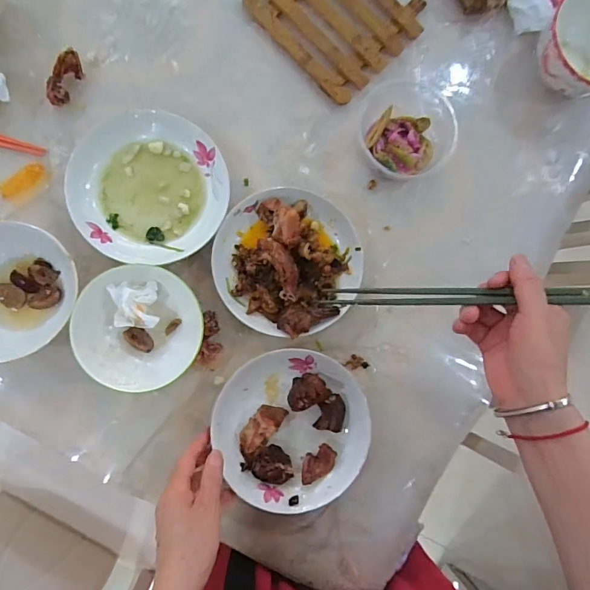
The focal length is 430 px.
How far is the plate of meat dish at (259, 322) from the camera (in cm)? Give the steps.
Edges: (210, 261), (364, 261)
Actual span ≈ 17.2 cm
Apparent span = 364 - 210 = 154 px
Distance from the camera = focal length · actual span / apparent span = 430 · 17.2 / 154 = 48.0 cm
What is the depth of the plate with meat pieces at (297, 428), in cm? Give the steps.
Edges: (289, 348), (289, 515)
Actual span ≈ 18.6 cm
Apparent span = 515 - 348 = 167 px
Distance from the camera = focal length · actual span / apparent span = 430 · 18.6 / 167 = 47.9 cm
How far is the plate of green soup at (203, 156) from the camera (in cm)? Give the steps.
Edges: (63, 187), (229, 187)
Actual span ≈ 18.5 cm
Apparent span = 229 - 63 = 166 px
Distance from the camera = focal length · actual span / apparent span = 430 · 18.5 / 166 = 47.9 cm
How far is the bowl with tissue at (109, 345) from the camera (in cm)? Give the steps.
Edges: (69, 329), (203, 329)
Actual span ≈ 14.0 cm
Apparent span = 203 - 69 = 134 px
Distance from the camera = focal length · actual span / apparent span = 430 · 14.0 / 134 = 44.9 cm
